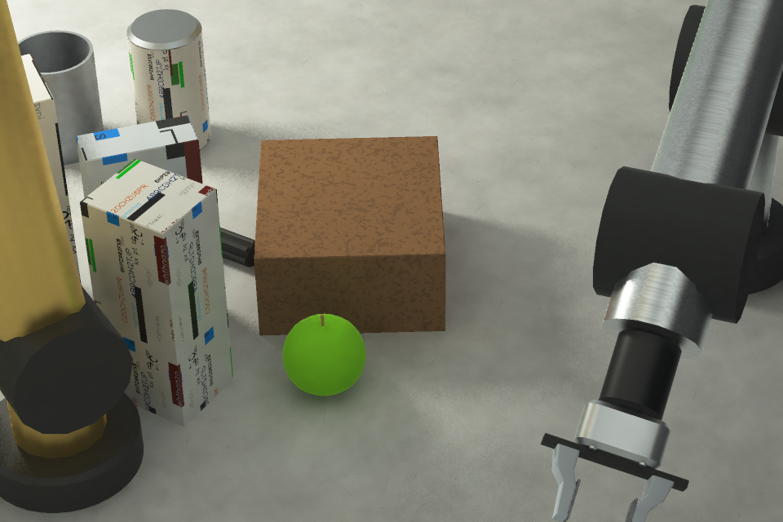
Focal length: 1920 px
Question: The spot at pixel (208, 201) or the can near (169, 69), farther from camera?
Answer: The can near (169, 69)

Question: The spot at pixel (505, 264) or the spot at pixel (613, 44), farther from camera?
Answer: The spot at pixel (613, 44)

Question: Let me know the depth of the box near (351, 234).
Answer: 5.0 feet

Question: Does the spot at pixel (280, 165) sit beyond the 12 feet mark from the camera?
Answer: No

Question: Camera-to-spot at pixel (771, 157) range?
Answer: 5.0 feet

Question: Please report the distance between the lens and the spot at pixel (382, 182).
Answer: 5.2 feet

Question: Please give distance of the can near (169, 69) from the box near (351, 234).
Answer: 0.9 feet

